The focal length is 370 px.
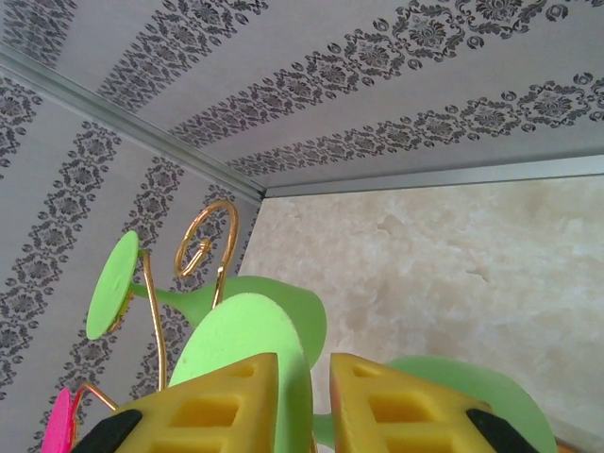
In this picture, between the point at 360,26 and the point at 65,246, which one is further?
the point at 65,246

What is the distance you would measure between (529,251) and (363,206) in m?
0.258

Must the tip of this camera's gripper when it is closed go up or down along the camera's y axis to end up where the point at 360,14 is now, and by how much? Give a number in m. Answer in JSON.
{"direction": "up", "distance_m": 0.226}

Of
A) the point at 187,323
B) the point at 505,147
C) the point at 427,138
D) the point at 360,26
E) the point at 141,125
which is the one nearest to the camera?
the point at 360,26

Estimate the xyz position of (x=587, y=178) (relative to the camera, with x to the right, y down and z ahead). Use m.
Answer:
(0.290, -0.053, 0.373)

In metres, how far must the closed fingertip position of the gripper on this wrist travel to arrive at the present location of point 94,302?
0.227

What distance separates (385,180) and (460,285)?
22.6cm

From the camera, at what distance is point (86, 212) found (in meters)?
0.678

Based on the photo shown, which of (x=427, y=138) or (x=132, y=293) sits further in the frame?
(x=427, y=138)

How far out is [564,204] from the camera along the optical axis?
38.0cm

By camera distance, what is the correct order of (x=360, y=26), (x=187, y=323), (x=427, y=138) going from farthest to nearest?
(x=187, y=323) > (x=427, y=138) > (x=360, y=26)

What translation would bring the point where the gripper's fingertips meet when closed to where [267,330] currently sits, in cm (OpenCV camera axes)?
(-1.1, -0.7, 1.3)

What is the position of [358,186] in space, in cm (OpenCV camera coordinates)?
(9.6, -7.6, 63.7)

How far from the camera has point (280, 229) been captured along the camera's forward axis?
742mm

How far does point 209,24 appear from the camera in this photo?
396 mm

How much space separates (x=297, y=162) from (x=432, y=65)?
1.165ft

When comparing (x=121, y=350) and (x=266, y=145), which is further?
(x=121, y=350)

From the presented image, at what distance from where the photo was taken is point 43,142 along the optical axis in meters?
0.632

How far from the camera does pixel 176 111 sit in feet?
2.073

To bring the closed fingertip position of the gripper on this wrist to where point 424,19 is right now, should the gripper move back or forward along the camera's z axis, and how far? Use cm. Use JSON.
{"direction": "forward", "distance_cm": 21.6}

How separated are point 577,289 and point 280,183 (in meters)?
0.592

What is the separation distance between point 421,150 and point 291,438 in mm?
482

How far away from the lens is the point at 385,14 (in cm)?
31.7

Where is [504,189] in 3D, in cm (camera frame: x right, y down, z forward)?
(23.8, -4.9, 43.4)

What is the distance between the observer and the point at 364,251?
557mm

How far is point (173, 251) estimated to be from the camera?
78.4 cm

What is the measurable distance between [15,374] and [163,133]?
496 mm
